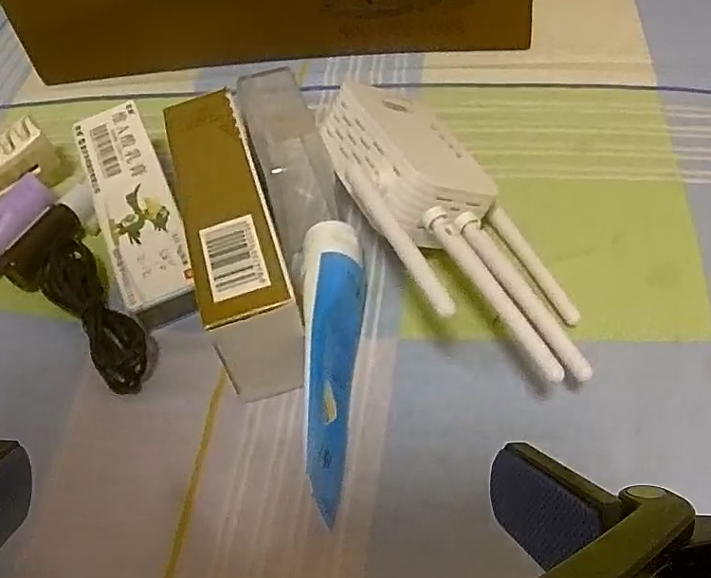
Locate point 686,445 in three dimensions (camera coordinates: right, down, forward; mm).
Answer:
(140, 65, 270)

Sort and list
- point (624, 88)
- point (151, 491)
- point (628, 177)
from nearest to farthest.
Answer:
point (151, 491) → point (628, 177) → point (624, 88)

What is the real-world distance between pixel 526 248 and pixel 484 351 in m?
0.054

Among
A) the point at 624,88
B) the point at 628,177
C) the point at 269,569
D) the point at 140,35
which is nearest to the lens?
the point at 269,569

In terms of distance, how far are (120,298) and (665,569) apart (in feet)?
1.022

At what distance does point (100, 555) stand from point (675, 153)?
0.354m

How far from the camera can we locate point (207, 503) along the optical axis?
27.9 centimetres

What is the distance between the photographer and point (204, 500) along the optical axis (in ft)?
0.917

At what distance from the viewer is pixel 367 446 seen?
288mm

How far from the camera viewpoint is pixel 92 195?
0.341 metres

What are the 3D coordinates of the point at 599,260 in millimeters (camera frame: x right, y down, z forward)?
(119, -13, 329)

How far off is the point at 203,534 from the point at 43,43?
35.1 centimetres

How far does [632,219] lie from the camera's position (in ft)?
1.119

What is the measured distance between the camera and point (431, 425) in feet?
0.952

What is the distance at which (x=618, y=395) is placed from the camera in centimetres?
28.8

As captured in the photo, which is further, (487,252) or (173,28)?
(173,28)

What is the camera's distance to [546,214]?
35.0 cm

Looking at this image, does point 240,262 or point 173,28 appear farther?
point 173,28

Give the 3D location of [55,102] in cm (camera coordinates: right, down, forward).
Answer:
(-20.9, -13.3, 45.7)

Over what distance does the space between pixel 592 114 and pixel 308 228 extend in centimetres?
18.7

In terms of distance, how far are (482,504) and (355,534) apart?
51mm

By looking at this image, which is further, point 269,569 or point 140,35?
point 140,35

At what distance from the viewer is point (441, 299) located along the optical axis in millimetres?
274
